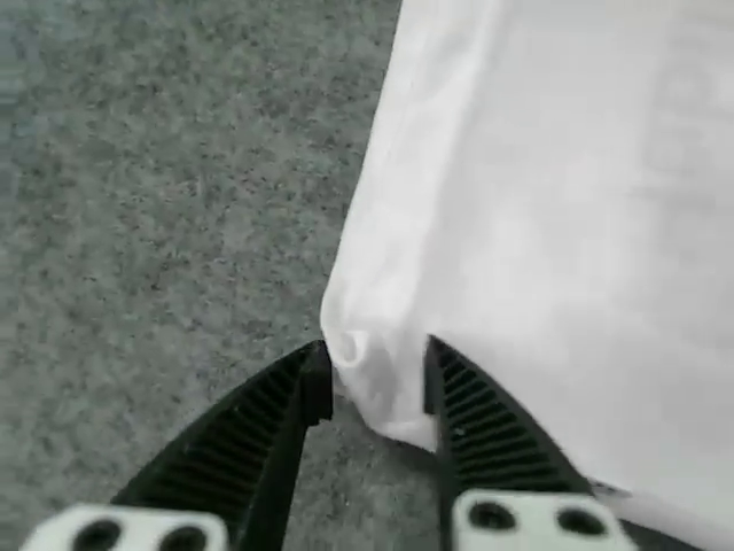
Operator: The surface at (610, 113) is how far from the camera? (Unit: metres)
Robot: 0.139m
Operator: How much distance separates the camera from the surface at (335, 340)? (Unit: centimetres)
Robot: 13.8cm
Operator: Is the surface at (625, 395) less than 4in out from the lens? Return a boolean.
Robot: False
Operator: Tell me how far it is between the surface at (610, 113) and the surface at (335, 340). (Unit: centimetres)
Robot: 9.5cm
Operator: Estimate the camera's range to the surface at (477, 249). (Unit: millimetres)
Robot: 141mm
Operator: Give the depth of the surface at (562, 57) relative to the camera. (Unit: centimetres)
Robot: 14.1cm
